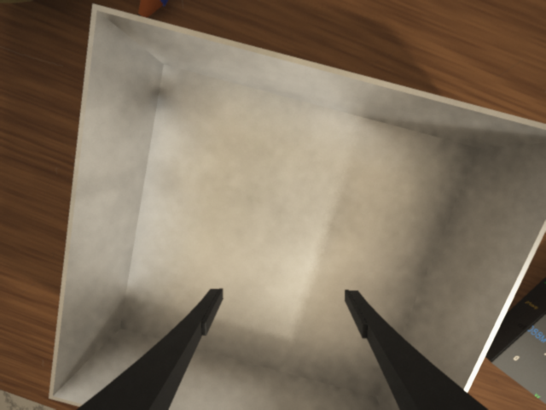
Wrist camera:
In camera coordinates, the point at <194, 61> has a depth of 0.180 meters.
For pointing at the bin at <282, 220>, the required shift in the wrist image is up.
Relative to where the gripper currently aims, the point at <194, 61> lies 0.066 meters to the left and 0.157 meters up.
